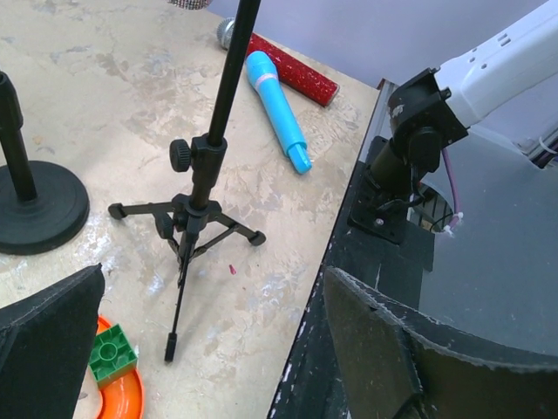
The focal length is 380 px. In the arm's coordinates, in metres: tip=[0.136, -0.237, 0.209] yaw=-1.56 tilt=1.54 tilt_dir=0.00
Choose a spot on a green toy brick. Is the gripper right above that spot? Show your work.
Green toy brick: pixel (112, 360)
Going straight down, the gripper lands at: (167, 400)
Offset right in the picture ≈ -0.046 m
Offset up in the picture ≈ 0.015 m
Picture right, in the arm's axes = (cos(yaw), sin(yaw)) = (cos(-1.56), sin(-1.56)) = (0.011, -1.000)
Picture up, in the arm's axes = (-sin(yaw), cos(yaw)) = (1.000, 0.011)
Move = offset right · picture right + offset up · picture up = -0.046 · (0.011, -1.000) + 0.015 · (1.000, 0.011) = (0.014, 0.046) m
Goal = tip + move = (0.136, -0.237) + (0.014, 0.046) = (0.150, -0.191) m
Length of the move = √(0.014² + 0.046²) = 0.048 m
Lined up (within 0.02 m)? 0.048 ≥ 0.02, so no
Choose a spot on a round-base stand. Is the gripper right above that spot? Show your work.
Round-base stand: pixel (20, 227)
Going straight down, the gripper lands at: (167, 400)
Offset right in the picture ≈ -0.153 m
Offset up in the picture ≈ 0.134 m
Picture right, in the arm's axes = (cos(yaw), sin(yaw)) = (cos(-1.56), sin(-1.56)) = (0.011, -1.000)
Picture up, in the arm's axes = (-sin(yaw), cos(yaw)) = (1.000, 0.011)
Move = offset right · picture right + offset up · picture up = -0.153 · (0.011, -1.000) + 0.134 · (1.000, 0.011) = (0.132, 0.154) m
Goal = tip + move = (0.136, -0.237) + (0.132, 0.154) = (0.268, -0.083) m
Length of the move = √(0.132² + 0.154²) = 0.203 m
Lined up (within 0.02 m)? 0.203 ≥ 0.02, so no
